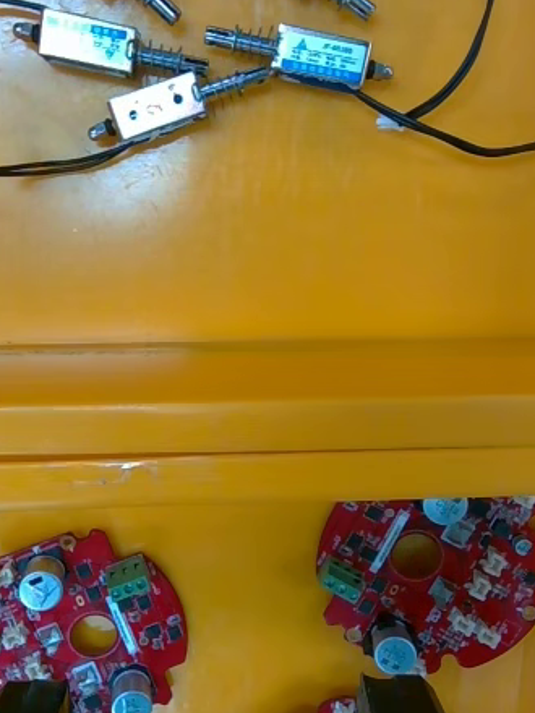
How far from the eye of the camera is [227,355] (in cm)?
22.4

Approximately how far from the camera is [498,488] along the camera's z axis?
7.34 inches

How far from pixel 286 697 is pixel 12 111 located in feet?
0.843

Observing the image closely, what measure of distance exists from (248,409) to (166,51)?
0.395 ft

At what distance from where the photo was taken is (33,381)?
0.194 meters

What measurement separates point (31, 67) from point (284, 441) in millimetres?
151

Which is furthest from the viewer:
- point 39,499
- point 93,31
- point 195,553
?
point 195,553

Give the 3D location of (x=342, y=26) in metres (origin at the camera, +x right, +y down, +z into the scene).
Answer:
(0.025, -0.109, 0.219)

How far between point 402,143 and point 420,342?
0.070 meters

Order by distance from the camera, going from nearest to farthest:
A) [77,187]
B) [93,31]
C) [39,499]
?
[39,499] < [93,31] < [77,187]

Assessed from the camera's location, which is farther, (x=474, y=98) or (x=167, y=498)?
(x=474, y=98)

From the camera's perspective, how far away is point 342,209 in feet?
0.760

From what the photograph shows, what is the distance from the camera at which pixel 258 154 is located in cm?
22.6

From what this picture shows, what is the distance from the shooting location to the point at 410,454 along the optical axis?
0.183m

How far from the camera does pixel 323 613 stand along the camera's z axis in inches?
10.31

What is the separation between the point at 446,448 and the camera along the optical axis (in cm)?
18.3

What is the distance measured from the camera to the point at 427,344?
9.35 inches

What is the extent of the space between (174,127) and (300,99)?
0.045m

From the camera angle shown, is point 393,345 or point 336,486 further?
point 393,345

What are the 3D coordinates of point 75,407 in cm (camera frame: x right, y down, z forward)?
(-5.3, 1.4, 17.3)

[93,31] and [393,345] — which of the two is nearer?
[93,31]

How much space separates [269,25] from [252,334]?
104mm

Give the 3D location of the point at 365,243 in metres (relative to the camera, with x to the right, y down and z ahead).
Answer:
(0.035, -0.040, 0.235)
